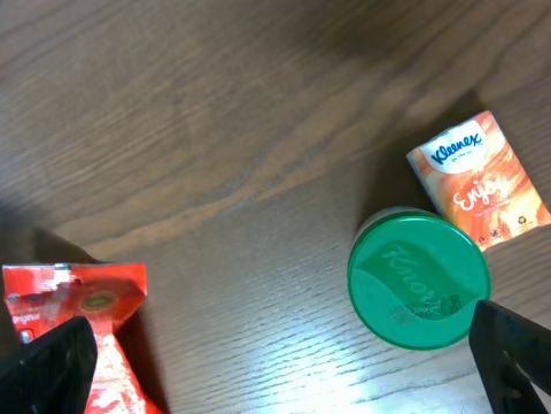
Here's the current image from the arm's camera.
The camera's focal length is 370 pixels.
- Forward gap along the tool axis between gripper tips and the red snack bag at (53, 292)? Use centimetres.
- 17.8 centimetres.
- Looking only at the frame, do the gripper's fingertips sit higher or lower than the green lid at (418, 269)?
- Lower.
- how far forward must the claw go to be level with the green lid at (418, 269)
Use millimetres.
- 73 millimetres.
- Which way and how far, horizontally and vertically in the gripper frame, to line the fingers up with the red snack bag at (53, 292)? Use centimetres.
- 18.5 centimetres to the left / 12.3 centimetres down.
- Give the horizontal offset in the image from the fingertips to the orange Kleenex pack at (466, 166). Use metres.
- 0.112 metres to the right.
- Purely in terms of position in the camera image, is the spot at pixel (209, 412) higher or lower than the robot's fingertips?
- Lower.
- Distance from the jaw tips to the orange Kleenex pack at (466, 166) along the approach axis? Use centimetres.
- 13.6 centimetres.
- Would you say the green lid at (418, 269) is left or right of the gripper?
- Right.
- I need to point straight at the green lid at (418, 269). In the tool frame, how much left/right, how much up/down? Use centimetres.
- 6.7 centimetres to the right / 2.7 centimetres down.
